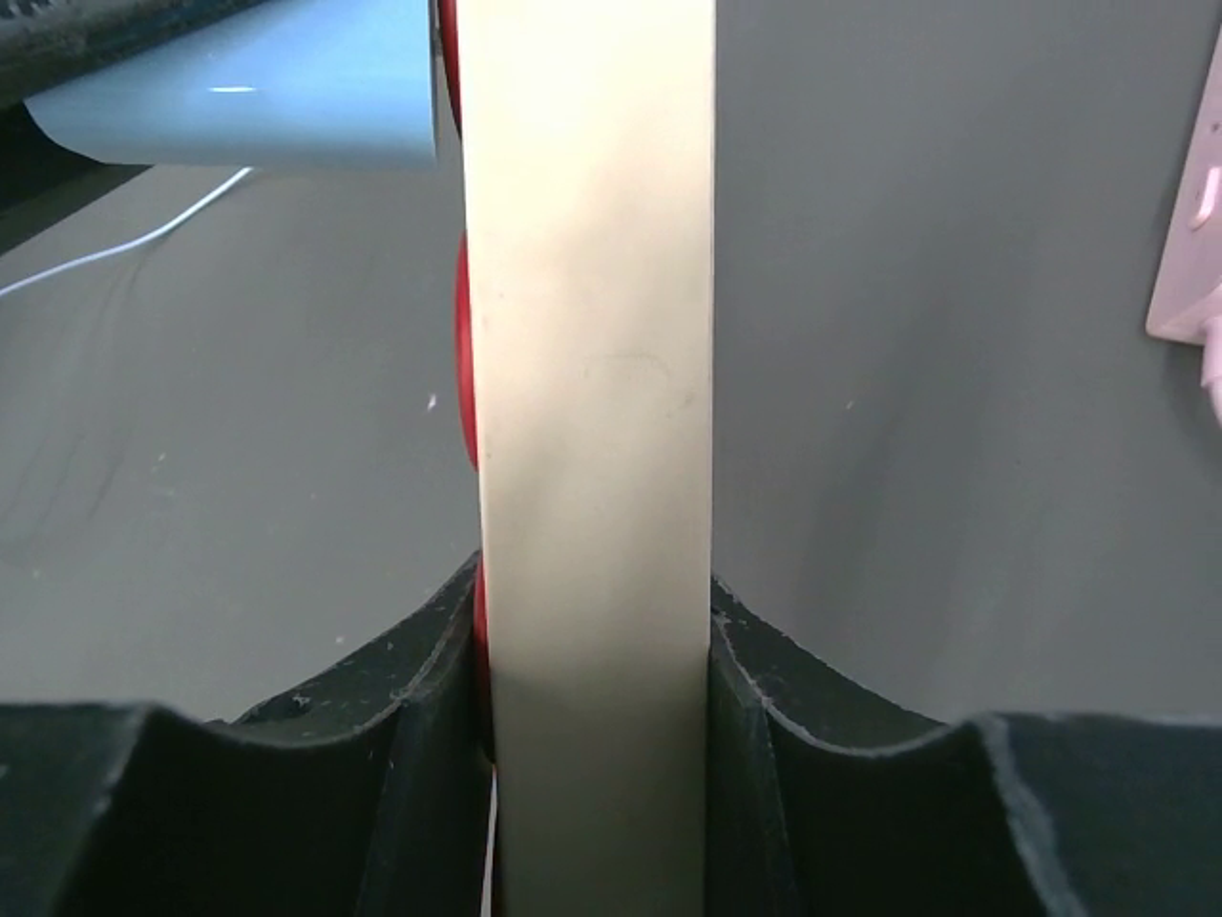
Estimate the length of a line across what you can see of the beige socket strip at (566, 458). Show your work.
Physical size ≈ 2.8 cm
Opposite edges: (480, 458), (709, 458)
Size in pixels = 709 - 480 = 229 px
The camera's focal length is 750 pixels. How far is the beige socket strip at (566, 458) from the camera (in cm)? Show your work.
Distance = focal length * physical size / size in pixels = 750 * 2.8 / 229 = 9.2 cm
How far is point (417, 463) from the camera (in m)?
0.320
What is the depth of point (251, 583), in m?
0.334
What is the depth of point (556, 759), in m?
0.098
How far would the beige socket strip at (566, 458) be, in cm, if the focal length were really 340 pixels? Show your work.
Distance = focal length * physical size / size in pixels = 340 * 2.8 / 229 = 4.2 cm
